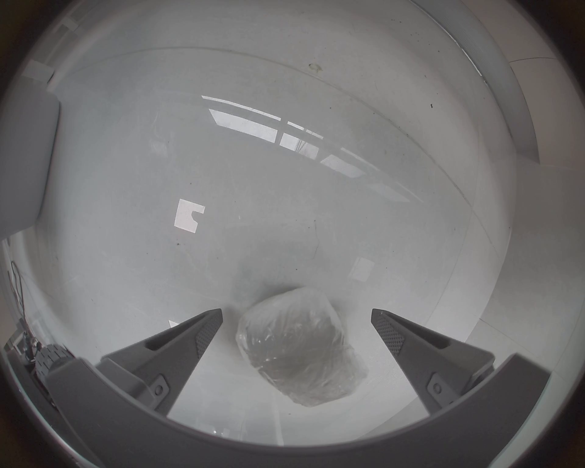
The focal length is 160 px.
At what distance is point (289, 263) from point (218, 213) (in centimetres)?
5.9

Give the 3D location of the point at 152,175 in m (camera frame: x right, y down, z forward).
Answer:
(-0.093, -0.039, 0.079)

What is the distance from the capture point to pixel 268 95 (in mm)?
83

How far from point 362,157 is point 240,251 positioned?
4.36 inches

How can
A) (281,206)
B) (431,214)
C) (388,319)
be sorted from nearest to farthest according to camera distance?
1. (388,319)
2. (281,206)
3. (431,214)

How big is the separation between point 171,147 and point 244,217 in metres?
0.069

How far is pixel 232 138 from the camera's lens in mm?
86

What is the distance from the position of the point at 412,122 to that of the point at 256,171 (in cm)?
15.3

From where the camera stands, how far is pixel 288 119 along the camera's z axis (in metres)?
0.090

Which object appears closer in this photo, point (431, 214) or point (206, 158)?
point (206, 158)

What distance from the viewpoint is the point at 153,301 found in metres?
0.095

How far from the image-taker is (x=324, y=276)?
0.387 feet

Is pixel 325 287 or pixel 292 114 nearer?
pixel 292 114

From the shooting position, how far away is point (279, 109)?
0.087 m

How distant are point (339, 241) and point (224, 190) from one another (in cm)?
8.7

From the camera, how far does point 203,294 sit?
102mm

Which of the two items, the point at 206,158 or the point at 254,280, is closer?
the point at 206,158

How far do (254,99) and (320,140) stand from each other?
0.173 ft

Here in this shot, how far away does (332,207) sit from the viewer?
0.108 m

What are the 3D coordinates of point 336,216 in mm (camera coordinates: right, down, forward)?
(31, -13, 110)

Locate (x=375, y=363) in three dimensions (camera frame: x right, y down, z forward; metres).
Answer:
(0.119, 0.185, 0.170)

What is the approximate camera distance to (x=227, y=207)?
0.095m

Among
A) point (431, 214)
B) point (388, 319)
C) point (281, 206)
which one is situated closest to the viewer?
point (388, 319)
